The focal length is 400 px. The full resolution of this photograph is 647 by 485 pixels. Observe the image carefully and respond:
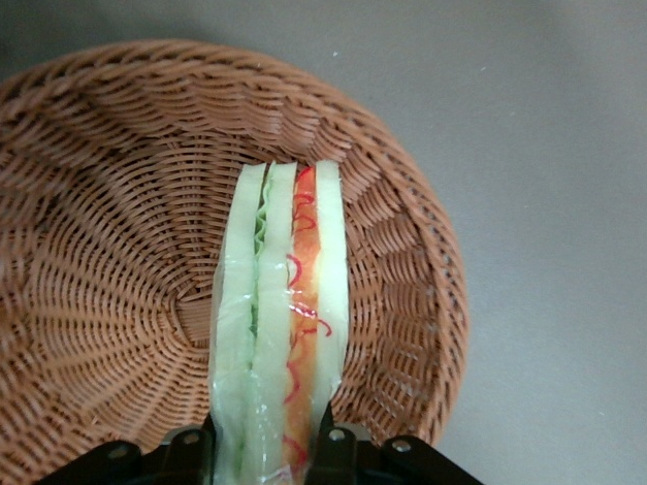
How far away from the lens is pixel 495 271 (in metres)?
0.272

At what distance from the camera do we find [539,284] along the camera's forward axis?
27.5 centimetres

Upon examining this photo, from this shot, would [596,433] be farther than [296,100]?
Yes

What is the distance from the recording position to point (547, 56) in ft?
0.830

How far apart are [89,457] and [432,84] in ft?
0.819

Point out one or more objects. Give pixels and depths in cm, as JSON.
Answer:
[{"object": "sandwich", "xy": [279, 304], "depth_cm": 13.3}, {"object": "basket", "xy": [109, 253], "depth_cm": 23.5}]

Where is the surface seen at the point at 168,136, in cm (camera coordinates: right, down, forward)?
(-8.5, -5.8, 22.1)

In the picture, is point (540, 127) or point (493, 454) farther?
point (493, 454)

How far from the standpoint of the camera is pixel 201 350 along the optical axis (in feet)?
0.842

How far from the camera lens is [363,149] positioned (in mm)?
204

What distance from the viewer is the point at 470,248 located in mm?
268

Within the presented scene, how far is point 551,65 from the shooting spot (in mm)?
254

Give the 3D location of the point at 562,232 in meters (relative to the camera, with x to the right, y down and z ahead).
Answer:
(0.164, -0.007, 0.271)

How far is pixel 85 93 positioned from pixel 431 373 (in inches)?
8.97

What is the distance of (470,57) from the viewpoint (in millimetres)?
249

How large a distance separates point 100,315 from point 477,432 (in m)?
0.269

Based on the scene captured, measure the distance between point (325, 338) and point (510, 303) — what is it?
19.3 centimetres

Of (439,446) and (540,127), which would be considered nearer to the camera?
(540,127)
